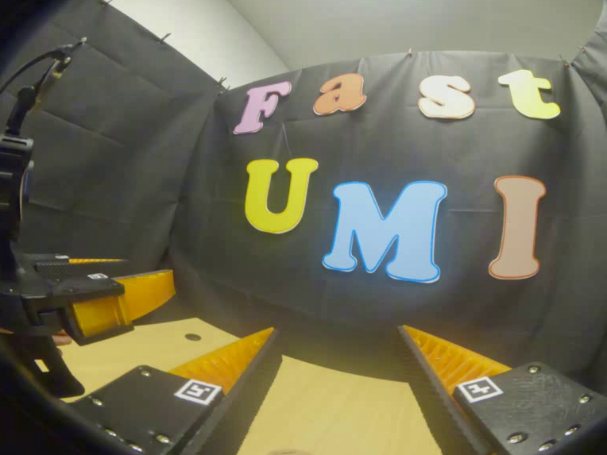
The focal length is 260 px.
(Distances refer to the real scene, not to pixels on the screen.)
Prompt: Any idea how far point column 526, row 256 is from point column 432, row 290? Reply in plain English.
Response: Straight-line distance, point column 526, row 256 to point column 432, row 290: 299 millimetres.

Prompt: Which of point column 526, row 256 and point column 280, row 111 is at the greater distance from the camera? Reply in plain English.
Response: Comparing how far point column 526, row 256 and point column 280, row 111 are from the camera, the farther is point column 280, row 111.

Prompt: What distance separates point column 226, row 194 from the camera? Reply in plain English.
Response: Point column 226, row 194 appears at a camera distance of 1104 millimetres.

